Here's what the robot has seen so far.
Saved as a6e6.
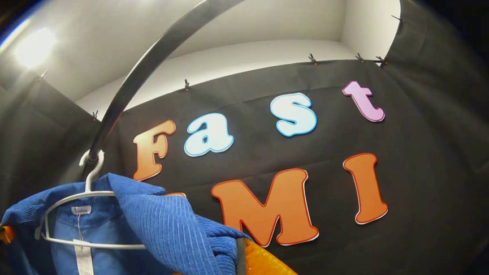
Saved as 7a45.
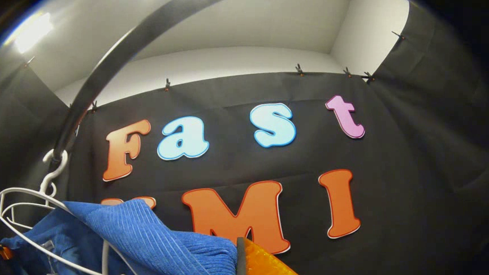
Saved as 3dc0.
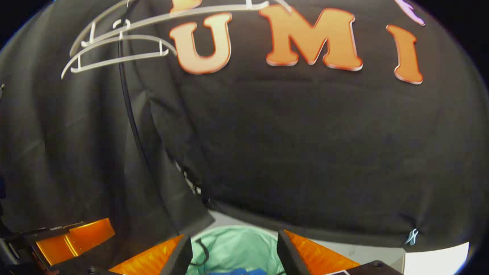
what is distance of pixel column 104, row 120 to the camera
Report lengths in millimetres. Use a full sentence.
As far as I can tell, pixel column 104, row 120 is 730 mm from the camera.
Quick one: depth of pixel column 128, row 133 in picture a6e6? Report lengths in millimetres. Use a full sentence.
Pixel column 128, row 133 in picture a6e6 sits 983 mm from the camera.
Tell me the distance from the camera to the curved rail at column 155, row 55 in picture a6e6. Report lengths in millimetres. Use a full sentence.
The curved rail at column 155, row 55 in picture a6e6 has a depth from the camera of 114 mm.
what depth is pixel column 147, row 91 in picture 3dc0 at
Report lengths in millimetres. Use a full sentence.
In camera coordinates, pixel column 147, row 91 in picture 3dc0 has a depth of 908 mm.
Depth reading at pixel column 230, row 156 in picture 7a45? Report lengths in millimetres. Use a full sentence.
Pixel column 230, row 156 in picture 7a45 has a depth from the camera of 732 mm.
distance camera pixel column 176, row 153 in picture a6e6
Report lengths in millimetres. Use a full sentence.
The camera is separated from pixel column 176, row 153 in picture a6e6 by 828 mm.
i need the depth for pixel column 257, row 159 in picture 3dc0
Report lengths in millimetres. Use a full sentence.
As far as I can tell, pixel column 257, row 159 in picture 3dc0 is 893 mm from the camera.
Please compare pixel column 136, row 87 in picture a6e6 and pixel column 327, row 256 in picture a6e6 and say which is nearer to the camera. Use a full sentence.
In the depth comparison of pixel column 136, row 87 in picture a6e6 and pixel column 327, row 256 in picture a6e6, the closer one is pixel column 136, row 87 in picture a6e6.
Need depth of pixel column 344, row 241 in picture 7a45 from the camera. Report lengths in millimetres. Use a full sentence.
As far as I can tell, pixel column 344, row 241 in picture 7a45 is 511 mm from the camera.
